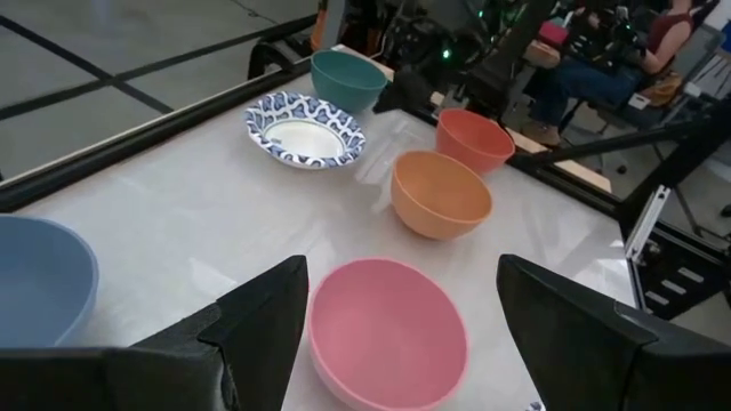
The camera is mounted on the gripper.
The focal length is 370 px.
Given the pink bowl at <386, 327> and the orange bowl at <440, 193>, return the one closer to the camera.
The nearer one is the pink bowl.
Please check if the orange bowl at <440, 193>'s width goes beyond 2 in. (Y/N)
Y
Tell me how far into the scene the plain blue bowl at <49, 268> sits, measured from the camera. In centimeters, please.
30.8 cm from the camera.
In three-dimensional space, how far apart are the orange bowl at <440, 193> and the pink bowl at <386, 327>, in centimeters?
Roughly 27.1 cm in a straight line.
